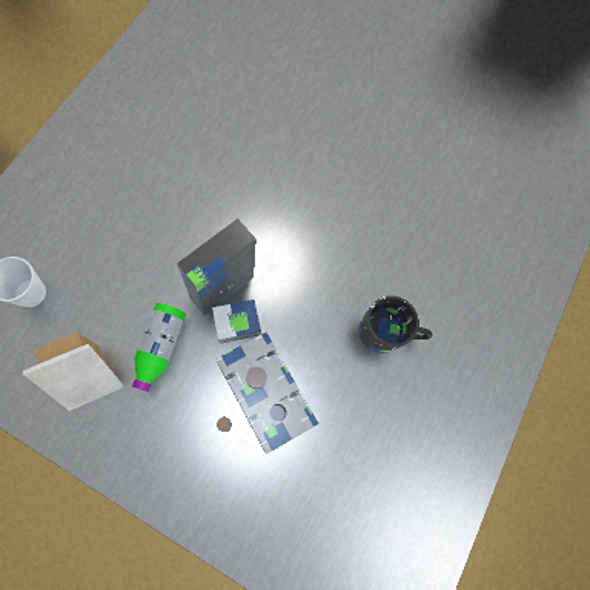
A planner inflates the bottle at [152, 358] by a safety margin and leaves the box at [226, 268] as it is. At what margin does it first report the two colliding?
3 centimeters

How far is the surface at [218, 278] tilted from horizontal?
90°

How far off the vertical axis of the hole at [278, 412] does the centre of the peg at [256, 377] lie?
7 centimeters

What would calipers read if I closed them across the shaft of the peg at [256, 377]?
3 centimeters

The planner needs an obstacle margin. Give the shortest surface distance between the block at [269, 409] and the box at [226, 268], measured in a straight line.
9 centimeters

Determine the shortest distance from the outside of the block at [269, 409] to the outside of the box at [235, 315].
1 centimeter

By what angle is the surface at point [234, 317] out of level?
0°

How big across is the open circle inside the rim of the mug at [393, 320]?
8 centimeters

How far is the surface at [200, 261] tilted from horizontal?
0°

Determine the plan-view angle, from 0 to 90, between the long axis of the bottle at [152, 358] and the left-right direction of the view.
74°

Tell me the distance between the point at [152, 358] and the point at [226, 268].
20 centimeters

